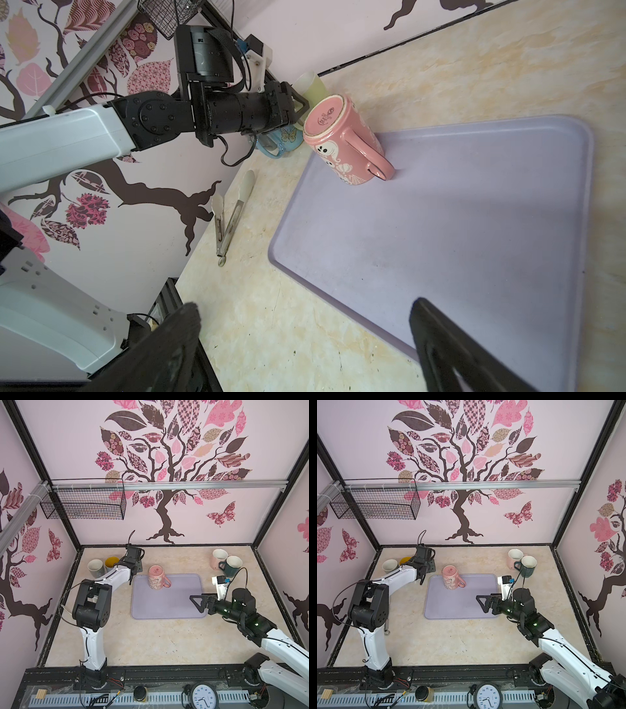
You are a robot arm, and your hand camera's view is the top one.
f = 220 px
Relative to the hand, does the pink mug located at [342, 146] fall on the left or right?
=> right
The pink mug located at [342, 146] — depth (inches)?
=> 12.2 in
